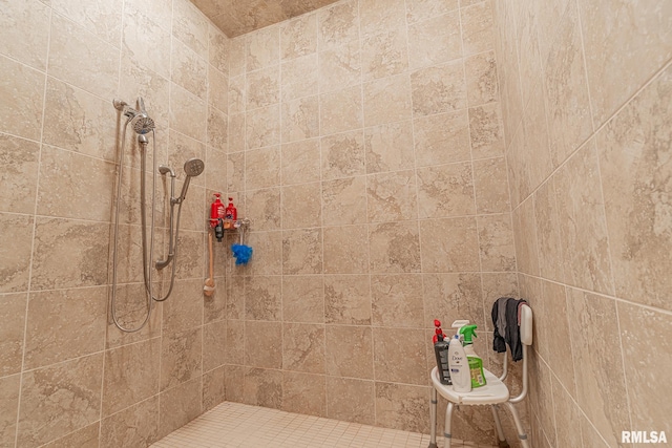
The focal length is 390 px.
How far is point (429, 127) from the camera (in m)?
1.785
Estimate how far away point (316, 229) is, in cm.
195.7
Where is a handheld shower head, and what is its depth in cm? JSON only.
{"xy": [191, 172], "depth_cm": 176.6}
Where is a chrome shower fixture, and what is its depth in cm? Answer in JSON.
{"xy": [135, 115], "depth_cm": 156.3}
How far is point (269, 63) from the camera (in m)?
2.184
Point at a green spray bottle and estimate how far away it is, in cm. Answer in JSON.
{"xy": [473, 357], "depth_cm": 135.5}
